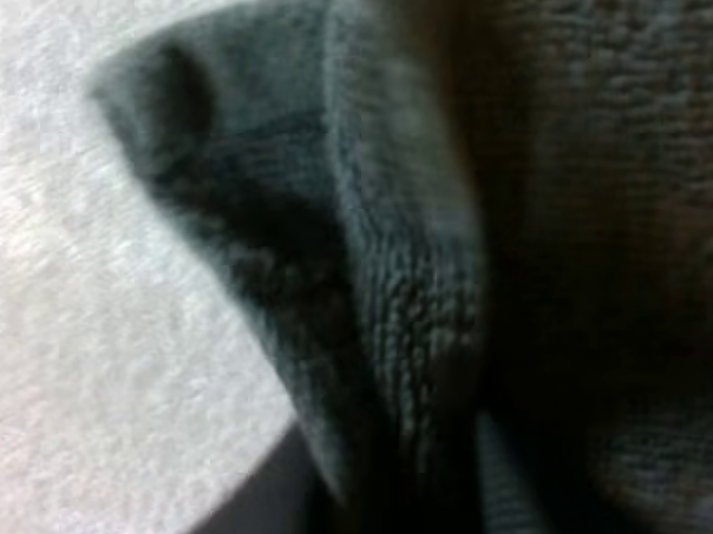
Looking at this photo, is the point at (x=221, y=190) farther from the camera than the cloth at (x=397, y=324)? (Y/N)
Y

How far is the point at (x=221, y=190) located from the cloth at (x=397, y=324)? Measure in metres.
about 0.045 m

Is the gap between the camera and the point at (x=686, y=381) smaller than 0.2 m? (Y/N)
Y

